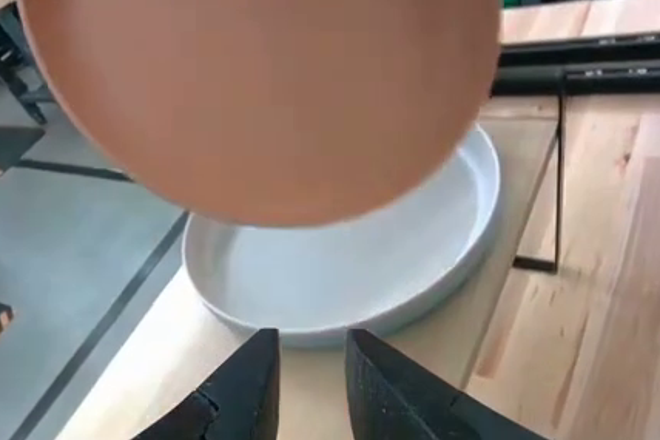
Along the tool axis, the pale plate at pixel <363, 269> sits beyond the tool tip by 164 mm.
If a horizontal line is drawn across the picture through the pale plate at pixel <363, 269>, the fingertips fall below it.
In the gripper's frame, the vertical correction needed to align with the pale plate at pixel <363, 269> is 42 mm down.
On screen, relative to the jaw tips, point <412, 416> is lower.
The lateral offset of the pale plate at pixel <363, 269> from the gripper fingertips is 39 mm right.
